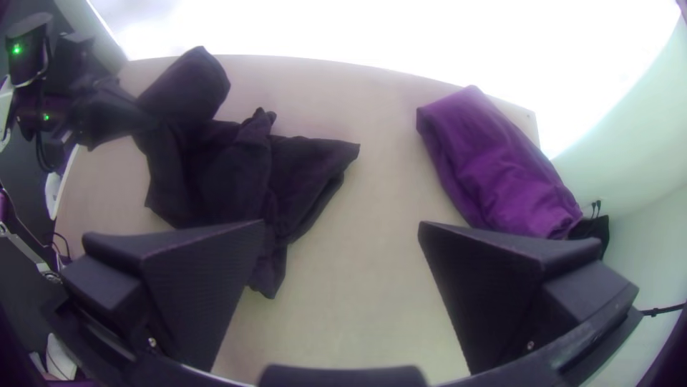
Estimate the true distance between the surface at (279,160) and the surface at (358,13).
About 34.4 centimetres
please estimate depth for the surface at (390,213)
About 31.7 centimetres
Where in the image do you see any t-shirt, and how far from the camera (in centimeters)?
(229,165), 31.3 centimetres
